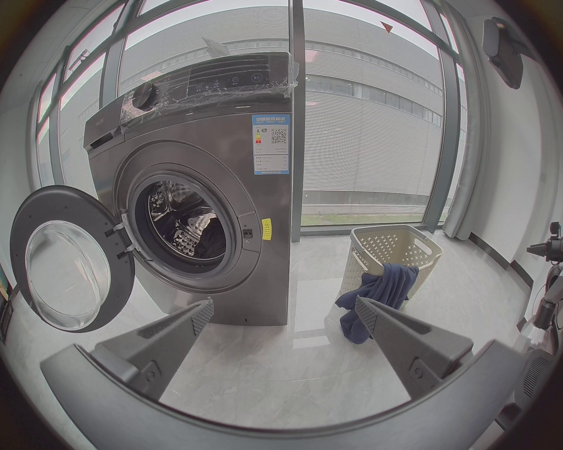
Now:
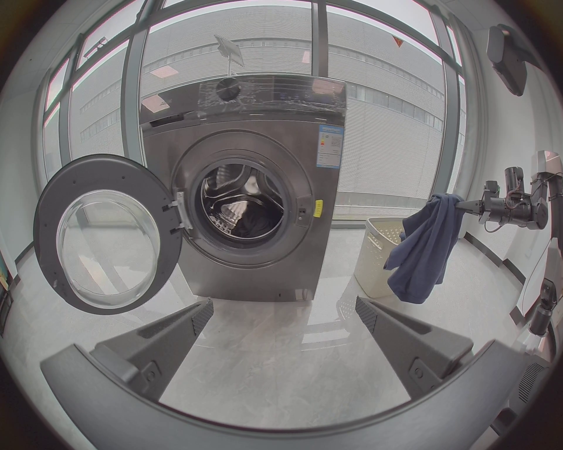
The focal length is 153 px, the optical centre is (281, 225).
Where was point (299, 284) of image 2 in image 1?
[265, 309]
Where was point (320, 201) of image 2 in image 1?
[268, 220]
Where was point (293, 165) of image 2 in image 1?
[225, 176]
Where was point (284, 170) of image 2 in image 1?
[215, 183]
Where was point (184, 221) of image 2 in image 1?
[133, 243]
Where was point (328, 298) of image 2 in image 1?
[306, 322]
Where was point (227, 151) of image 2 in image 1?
[153, 167]
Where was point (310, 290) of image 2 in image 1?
[281, 315]
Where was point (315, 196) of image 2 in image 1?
[259, 214]
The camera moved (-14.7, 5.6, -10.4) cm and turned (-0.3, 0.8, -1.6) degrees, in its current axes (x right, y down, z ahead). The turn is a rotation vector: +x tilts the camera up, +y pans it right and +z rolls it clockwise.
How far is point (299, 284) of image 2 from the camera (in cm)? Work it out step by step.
In image 1: (265, 309)
Lens distortion: too large to triangulate
Estimated depth ≈ 60.7 cm
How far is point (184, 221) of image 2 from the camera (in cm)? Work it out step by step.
In image 1: (133, 243)
Lens distortion: too large to triangulate
Estimated depth ≈ 46.4 cm
